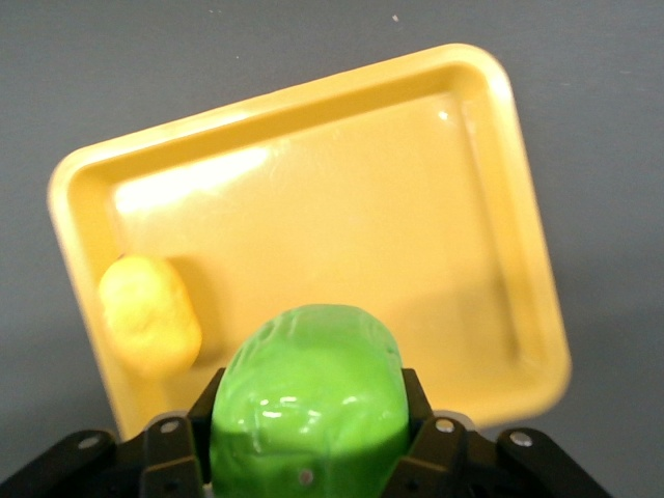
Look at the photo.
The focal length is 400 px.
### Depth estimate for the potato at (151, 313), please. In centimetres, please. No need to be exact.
27 centimetres from the camera.

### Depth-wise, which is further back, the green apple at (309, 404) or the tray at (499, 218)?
The tray is further away.

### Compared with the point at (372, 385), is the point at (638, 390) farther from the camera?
yes

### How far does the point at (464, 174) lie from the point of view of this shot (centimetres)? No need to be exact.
The camera is 29 centimetres from the point at (464, 174).

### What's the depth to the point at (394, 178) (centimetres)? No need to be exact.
The depth is 30 centimetres.

